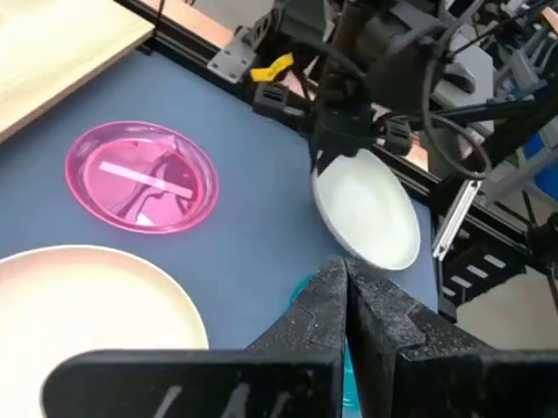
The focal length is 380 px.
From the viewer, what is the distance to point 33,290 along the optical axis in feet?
1.029

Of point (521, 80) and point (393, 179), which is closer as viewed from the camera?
point (393, 179)

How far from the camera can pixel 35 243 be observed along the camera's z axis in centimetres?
34.9

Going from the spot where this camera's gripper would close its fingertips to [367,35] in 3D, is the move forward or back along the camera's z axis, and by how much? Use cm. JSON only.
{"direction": "forward", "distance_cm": 19.4}

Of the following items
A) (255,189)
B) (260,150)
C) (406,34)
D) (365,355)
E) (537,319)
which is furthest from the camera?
(537,319)

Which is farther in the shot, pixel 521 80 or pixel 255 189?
pixel 521 80

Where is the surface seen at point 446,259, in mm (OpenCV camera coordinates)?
(334, 101, 721)

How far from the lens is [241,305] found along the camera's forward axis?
1.283 ft

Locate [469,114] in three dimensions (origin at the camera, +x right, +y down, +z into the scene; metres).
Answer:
(0.277, -0.138, 0.526)

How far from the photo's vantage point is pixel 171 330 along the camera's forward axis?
1.106 ft

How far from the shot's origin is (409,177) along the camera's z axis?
0.668m

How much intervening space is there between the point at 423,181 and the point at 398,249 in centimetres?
21.4

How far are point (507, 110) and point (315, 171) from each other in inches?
11.92

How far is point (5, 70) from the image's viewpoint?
1.287 feet

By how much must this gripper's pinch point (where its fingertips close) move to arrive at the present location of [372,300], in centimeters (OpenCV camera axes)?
(0.0, -0.1, -3.2)

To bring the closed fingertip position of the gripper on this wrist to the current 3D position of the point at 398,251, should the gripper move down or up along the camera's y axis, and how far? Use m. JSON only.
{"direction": "down", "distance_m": 0.038}

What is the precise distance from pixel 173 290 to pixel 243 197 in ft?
0.548

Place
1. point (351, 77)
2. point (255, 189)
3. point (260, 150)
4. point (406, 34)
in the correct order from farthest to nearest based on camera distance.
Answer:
point (260, 150) → point (255, 189) → point (351, 77) → point (406, 34)

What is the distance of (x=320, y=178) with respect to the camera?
504mm

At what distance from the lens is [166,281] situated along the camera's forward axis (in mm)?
348

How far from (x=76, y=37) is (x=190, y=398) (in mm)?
529

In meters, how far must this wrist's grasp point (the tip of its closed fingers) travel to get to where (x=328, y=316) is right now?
0.041

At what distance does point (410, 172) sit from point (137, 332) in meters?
0.523

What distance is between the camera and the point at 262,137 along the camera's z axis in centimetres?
56.7

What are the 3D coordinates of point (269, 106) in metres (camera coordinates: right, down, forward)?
(-0.009, -0.107, 0.395)

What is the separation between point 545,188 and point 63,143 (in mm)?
2388

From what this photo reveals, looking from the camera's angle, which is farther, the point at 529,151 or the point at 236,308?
the point at 529,151
